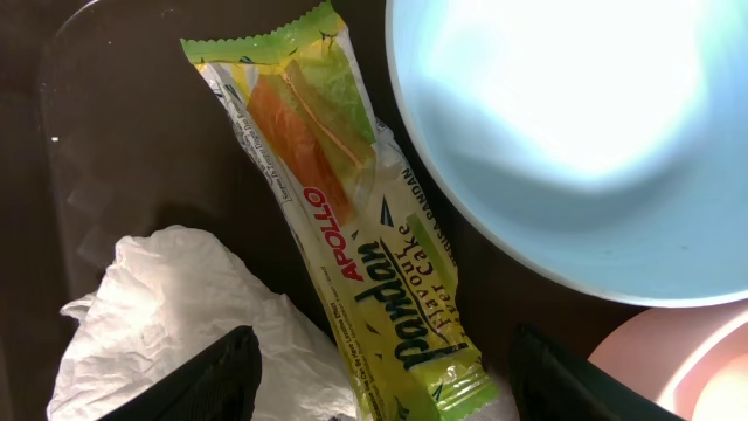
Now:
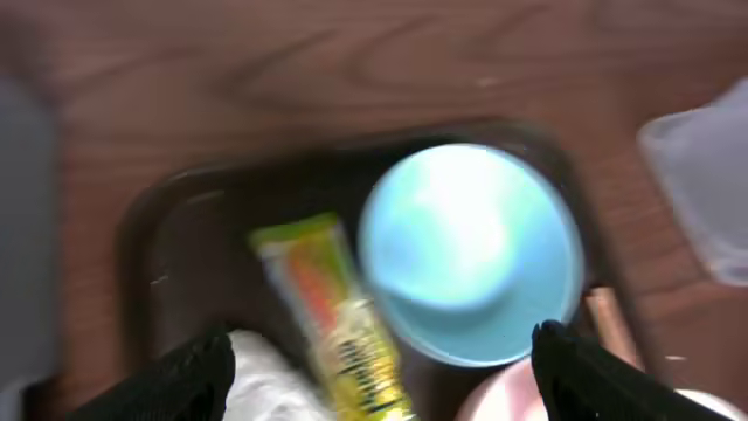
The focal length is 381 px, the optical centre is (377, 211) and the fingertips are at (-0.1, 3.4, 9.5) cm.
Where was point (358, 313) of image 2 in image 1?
[390, 191]
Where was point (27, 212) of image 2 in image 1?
out of view
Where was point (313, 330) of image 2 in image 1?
[308, 221]
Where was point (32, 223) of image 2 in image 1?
out of view
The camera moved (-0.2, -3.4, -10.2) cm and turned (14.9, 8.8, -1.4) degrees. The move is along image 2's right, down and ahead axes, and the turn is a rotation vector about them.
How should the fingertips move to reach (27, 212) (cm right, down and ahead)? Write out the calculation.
Match in image 1: out of view, so can't triangulate
Estimated depth ≈ 19.4 cm
Right of the camera ≈ -18.1 cm
Down from the camera ≈ 0.0 cm
Offset = (right, down, depth) - fingertips = (-18.1, 0.0, 19.4) - (-0.1, 3.4, 9.5) = (-18.0, -3.4, 9.9) cm
Between the fingers? no
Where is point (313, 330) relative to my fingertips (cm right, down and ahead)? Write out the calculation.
Match in image 1: (308, 221)
Lens distortion: small
With the camera's turn undone = (308, 221) rotated by (-14.9, -8.8, 1.4) degrees = (239, 323)
Disparity in x = 239 - 313 = -74 px
Pixels from centre = 239 - 377 = -138 px
Depth = (focal length · move right - pixels from centre · move ahead) / disparity = (381 · (-0.2) - (-138) · (-10.2)) / (-74) = (-76.2 - 1407.6) / (-74) = -1483.8 / (-74) = 20.1 cm
Right of the camera = (x - centre x) · depth / focal length = (313 - 377) · 20.1 / 381 = -3.4 cm
Down from the camera = (y - centre y) · depth / focal length = (330 - 211) · 20.1 / 381 = 6.3 cm
Offset = (right, down, depth) - fingertips = (-3.4, 6.3, 20.1) - (-0.1, 3.4, 9.5) = (-3.3, 2.9, 10.6) cm
Between the fingers? no
